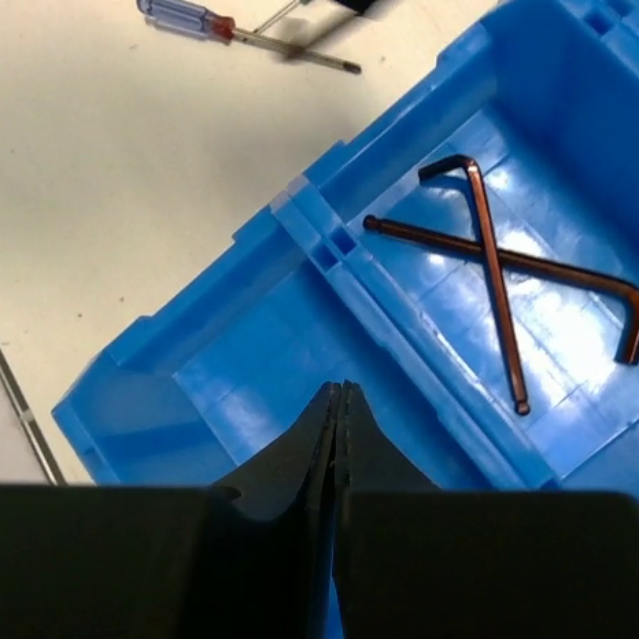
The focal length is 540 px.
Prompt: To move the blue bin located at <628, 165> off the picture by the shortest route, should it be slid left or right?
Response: right

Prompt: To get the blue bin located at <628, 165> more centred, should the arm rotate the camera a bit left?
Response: no

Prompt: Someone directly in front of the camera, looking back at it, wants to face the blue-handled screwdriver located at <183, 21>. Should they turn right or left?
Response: right

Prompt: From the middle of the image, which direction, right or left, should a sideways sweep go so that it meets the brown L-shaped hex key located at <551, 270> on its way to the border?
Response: right

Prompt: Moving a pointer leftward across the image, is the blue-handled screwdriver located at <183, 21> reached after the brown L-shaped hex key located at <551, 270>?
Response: yes

